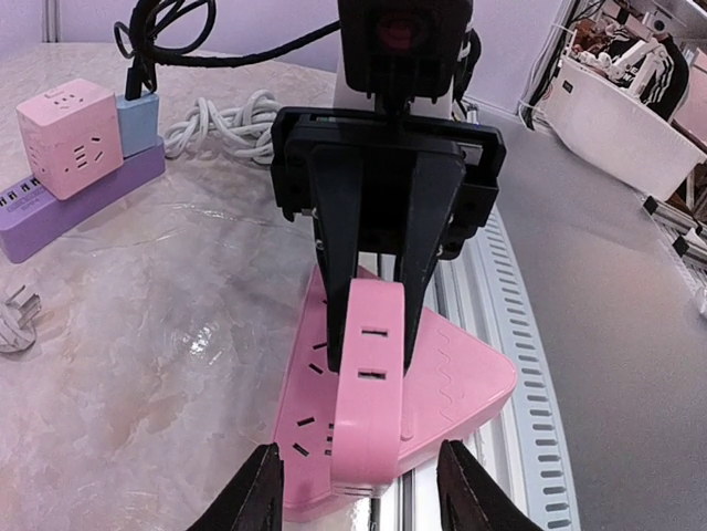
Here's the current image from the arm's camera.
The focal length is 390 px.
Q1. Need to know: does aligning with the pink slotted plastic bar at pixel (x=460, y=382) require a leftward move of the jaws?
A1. no

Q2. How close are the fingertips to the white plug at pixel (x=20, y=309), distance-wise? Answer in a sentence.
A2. The gap from the gripper tips to the white plug at pixel (x=20, y=309) is around 20.0 centimeters.

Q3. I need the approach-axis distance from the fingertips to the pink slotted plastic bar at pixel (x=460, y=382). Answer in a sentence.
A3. Measured along the approach axis, the fingertips are short of the pink slotted plastic bar at pixel (x=460, y=382) by 7.3 centimeters.

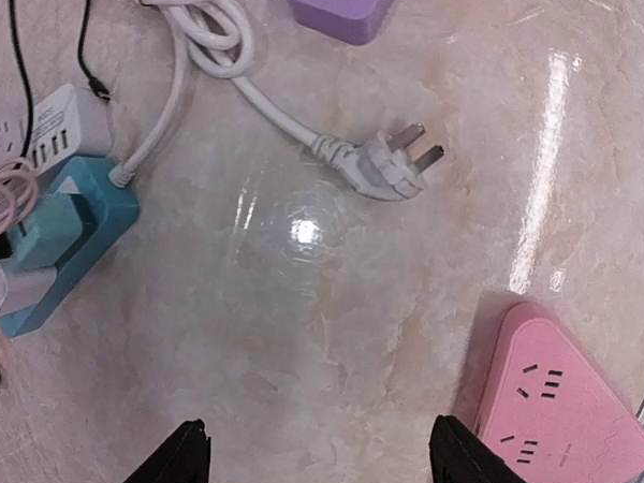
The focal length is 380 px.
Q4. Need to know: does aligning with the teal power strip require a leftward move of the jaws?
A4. yes

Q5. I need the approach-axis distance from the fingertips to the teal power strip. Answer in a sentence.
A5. Measured along the approach axis, the fingertips are short of the teal power strip by 12.3 centimeters.

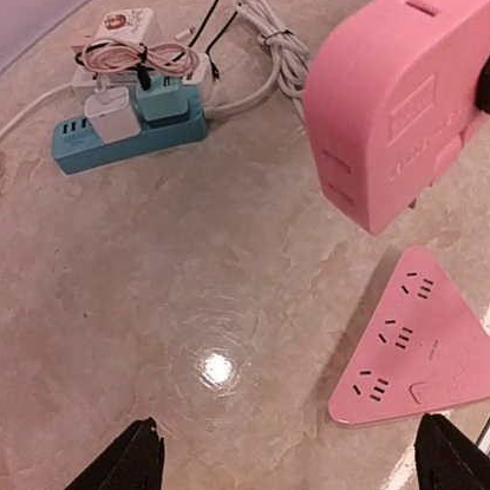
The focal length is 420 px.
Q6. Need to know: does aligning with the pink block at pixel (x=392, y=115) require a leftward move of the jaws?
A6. no

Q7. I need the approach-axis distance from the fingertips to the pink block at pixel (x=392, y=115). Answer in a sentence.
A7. Measured along the approach axis, the fingertips are short of the pink block at pixel (x=392, y=115) by 0.6 centimeters.

